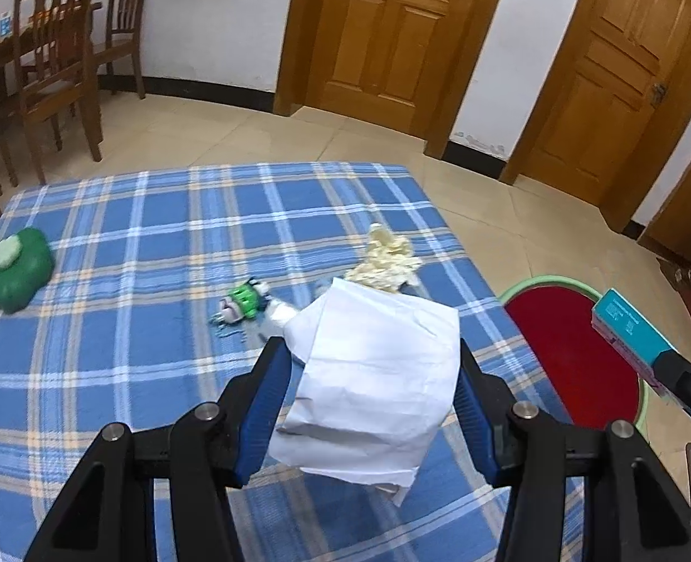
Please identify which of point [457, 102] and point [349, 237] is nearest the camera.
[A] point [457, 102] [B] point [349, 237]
[B] point [349, 237]
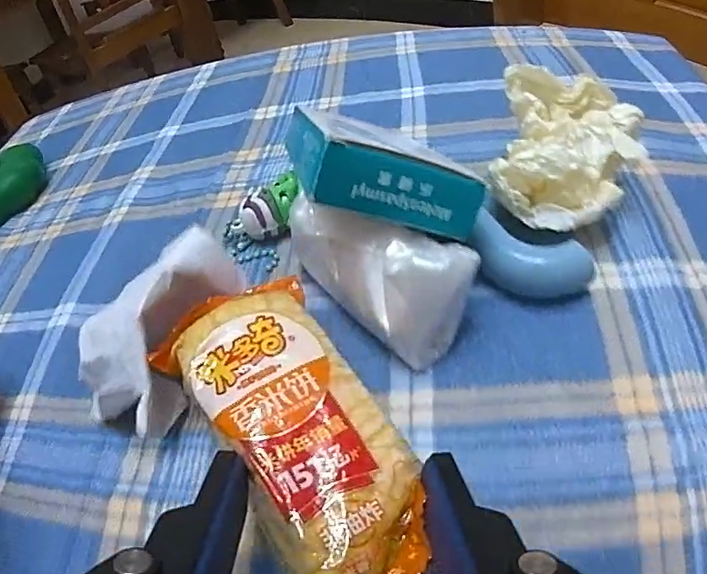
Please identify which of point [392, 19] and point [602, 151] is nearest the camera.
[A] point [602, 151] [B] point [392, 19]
[A] point [602, 151]
